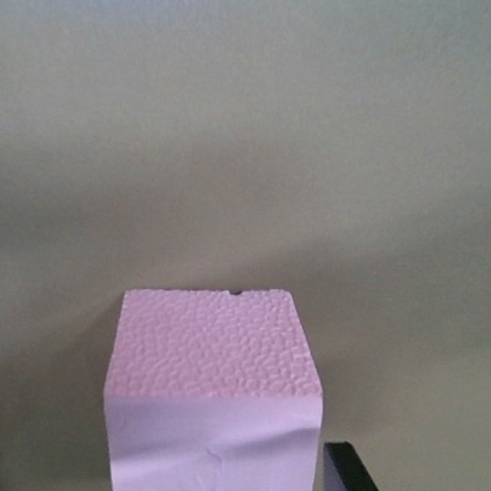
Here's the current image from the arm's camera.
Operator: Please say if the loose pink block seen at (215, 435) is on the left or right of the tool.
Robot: Right.
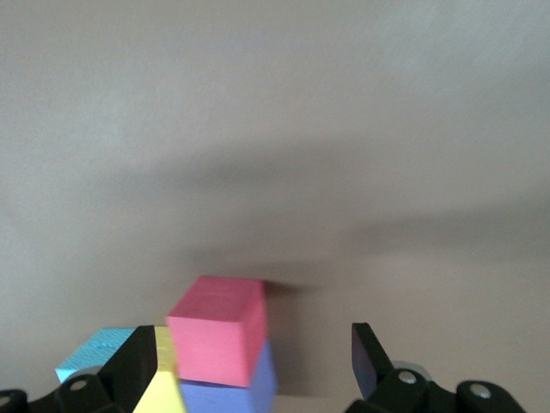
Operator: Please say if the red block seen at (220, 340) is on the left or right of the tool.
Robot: Left.
